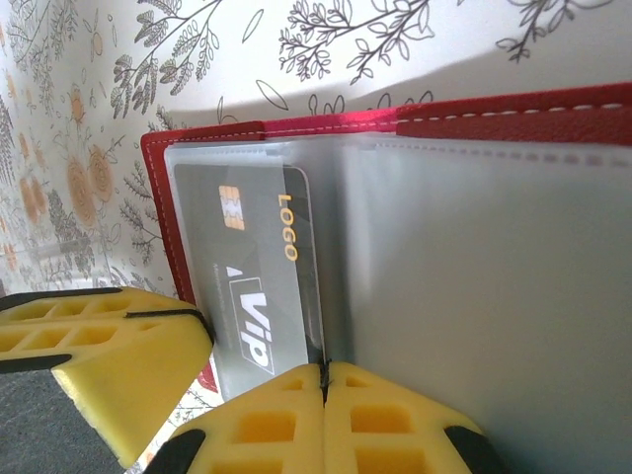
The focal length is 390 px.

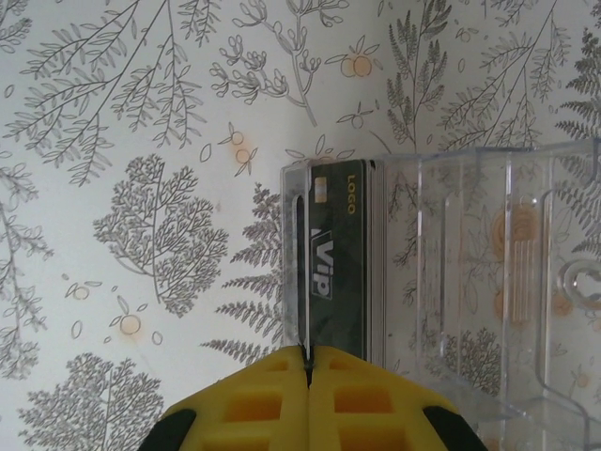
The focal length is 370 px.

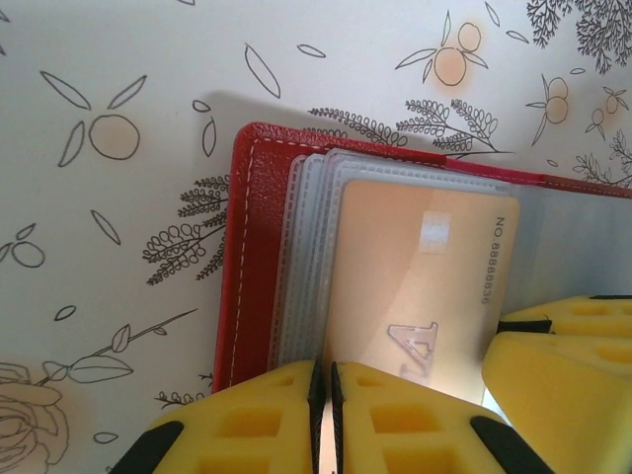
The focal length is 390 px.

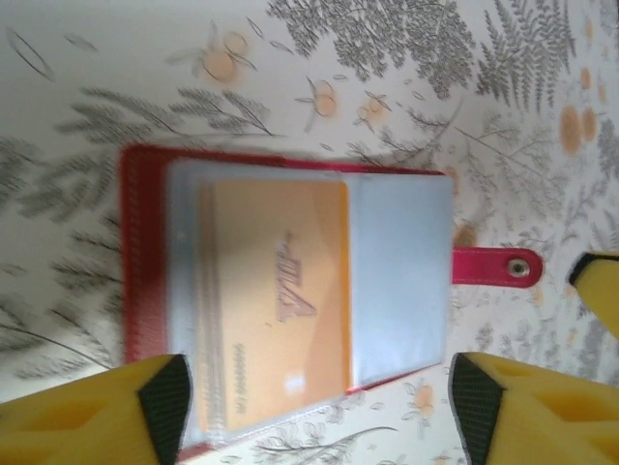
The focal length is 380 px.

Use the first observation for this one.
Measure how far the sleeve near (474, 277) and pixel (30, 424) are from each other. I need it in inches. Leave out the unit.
4.2
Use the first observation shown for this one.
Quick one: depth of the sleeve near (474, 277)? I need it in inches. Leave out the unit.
2.3
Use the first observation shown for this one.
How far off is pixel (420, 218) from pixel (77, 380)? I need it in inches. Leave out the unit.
3.5
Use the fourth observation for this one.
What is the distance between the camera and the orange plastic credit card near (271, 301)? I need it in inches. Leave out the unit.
5.4
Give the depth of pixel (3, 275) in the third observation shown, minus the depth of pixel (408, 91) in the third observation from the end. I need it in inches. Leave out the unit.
-5.0
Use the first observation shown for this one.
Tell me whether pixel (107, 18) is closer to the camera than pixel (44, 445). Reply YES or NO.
NO
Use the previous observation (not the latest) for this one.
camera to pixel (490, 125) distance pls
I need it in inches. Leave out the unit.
4.7
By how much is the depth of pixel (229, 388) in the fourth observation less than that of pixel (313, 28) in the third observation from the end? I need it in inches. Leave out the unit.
2.2
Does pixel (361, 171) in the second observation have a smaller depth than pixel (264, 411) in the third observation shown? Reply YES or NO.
NO
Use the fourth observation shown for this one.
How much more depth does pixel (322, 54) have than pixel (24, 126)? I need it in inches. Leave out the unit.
2.3
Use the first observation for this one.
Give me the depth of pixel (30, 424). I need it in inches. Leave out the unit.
3.6
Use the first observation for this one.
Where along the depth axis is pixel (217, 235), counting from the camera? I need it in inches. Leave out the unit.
4.0
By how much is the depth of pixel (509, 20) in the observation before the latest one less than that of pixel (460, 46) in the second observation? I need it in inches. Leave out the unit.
3.6
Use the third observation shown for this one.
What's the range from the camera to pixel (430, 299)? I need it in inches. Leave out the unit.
4.0
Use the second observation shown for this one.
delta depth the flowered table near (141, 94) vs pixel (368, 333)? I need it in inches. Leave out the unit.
1.1
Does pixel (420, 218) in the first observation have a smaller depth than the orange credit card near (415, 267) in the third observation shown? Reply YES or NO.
YES
